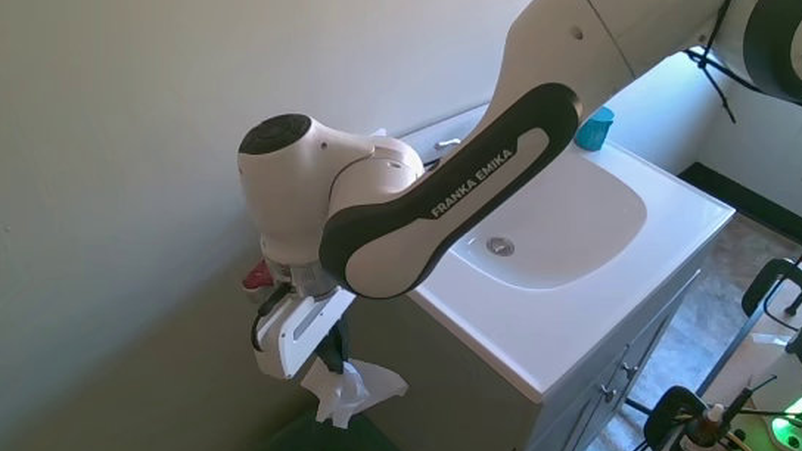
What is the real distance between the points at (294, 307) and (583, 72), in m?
0.370
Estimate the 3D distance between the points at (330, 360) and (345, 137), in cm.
30.8
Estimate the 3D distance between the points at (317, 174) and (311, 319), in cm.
18.1
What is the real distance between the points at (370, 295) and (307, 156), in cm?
14.0
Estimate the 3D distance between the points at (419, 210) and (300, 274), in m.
0.189
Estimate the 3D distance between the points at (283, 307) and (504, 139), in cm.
30.6
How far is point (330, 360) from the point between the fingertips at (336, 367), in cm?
3.4
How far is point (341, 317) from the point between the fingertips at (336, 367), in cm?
8.6
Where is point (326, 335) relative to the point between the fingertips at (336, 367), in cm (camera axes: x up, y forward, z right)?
5.2, -6.8, 0.2
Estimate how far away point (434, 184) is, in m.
0.473
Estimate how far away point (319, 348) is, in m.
0.724
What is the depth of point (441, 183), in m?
0.472
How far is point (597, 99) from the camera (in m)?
0.489
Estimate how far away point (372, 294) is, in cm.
51.3
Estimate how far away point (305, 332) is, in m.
0.642
